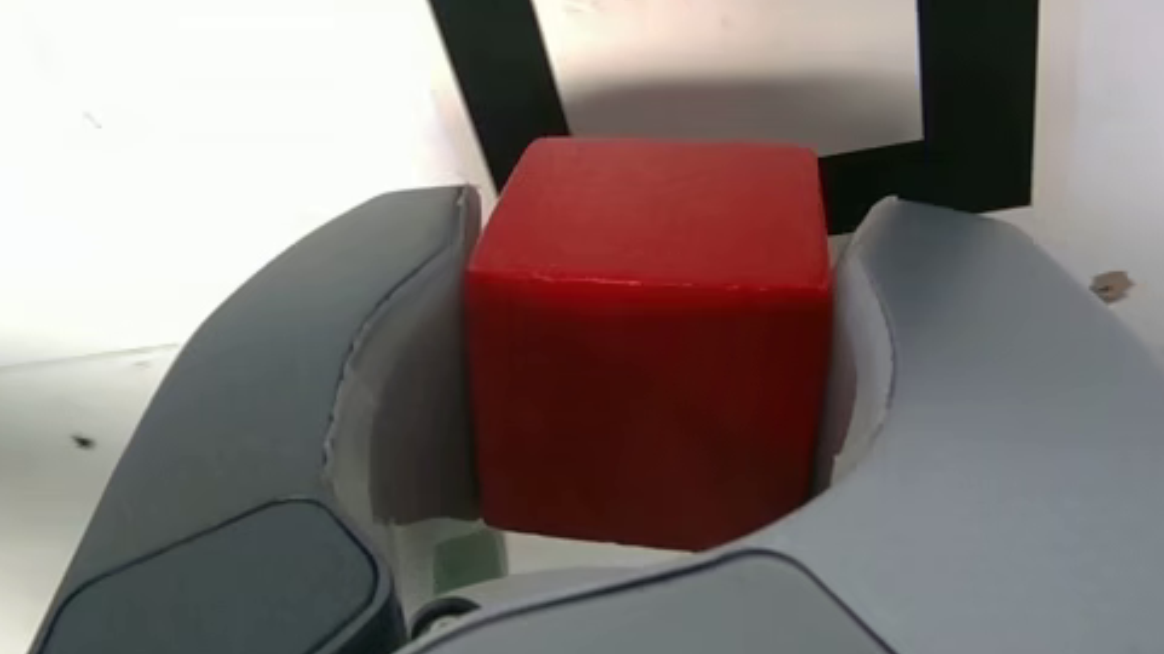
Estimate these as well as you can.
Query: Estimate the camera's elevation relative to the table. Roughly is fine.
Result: The camera is at 16 cm.
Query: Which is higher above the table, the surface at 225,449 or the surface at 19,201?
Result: It's the surface at 225,449.
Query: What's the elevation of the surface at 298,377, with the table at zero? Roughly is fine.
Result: It's 10 cm up.
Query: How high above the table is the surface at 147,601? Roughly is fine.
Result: Its height is 12 cm.
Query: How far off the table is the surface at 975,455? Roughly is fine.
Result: Its height is 11 cm.
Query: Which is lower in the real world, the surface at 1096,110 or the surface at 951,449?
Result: The surface at 1096,110 is lower.
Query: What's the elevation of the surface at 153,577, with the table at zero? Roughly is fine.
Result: It's 12 cm up.
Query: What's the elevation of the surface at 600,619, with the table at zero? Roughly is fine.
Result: Its height is 12 cm.
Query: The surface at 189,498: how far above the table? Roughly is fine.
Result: It's 11 cm up.
